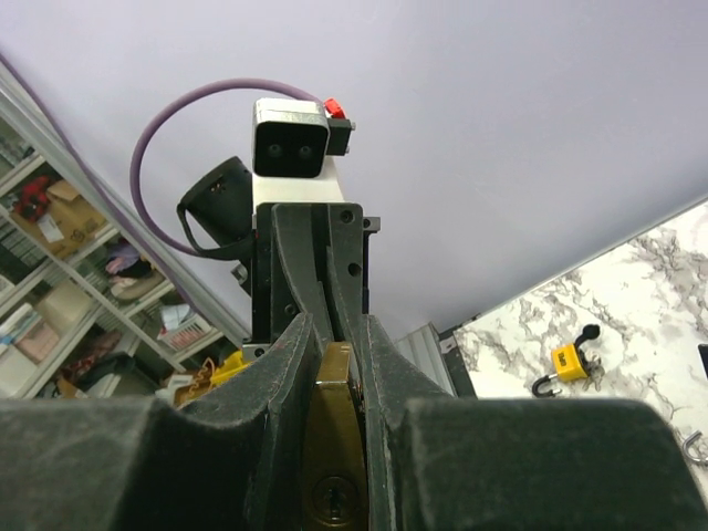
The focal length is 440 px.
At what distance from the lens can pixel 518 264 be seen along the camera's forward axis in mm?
796

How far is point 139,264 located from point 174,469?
244.4 cm

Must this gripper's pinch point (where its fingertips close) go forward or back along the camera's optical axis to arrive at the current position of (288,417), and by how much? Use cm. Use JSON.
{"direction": "back", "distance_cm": 8.0}

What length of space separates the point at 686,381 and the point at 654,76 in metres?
0.454

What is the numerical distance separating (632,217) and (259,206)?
754 mm

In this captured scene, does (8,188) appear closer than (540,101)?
No

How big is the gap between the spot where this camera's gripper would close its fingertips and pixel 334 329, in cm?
7.3

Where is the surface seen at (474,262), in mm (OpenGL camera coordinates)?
(212, 9, -788)

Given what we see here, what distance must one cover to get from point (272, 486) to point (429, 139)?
673 mm

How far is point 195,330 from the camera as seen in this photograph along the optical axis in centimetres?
236.8

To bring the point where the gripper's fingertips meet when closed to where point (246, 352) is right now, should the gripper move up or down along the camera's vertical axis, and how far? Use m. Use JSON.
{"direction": "down", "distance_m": 0.031}

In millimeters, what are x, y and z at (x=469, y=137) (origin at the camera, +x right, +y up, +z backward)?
(177, 204, -680)

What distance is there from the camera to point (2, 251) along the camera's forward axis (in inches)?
90.40

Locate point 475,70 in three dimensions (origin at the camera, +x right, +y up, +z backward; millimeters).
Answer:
(173, 290, -633)

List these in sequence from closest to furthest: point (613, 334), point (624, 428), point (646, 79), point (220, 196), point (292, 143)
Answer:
point (624, 428)
point (292, 143)
point (220, 196)
point (613, 334)
point (646, 79)

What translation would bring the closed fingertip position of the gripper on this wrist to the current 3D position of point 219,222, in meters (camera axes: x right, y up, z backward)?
(-0.092, 0.052, -0.162)

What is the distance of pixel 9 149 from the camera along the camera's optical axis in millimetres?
2173

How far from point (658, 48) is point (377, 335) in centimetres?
75.9

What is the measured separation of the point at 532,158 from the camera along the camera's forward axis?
70.2cm

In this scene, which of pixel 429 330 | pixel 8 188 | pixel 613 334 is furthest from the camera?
pixel 8 188

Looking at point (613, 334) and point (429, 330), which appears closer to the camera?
point (613, 334)

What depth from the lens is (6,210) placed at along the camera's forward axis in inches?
77.92

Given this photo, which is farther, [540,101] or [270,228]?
[540,101]

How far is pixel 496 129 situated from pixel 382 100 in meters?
0.186

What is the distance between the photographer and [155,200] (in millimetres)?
688

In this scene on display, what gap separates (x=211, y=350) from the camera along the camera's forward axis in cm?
247.9

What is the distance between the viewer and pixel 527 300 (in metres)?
0.755
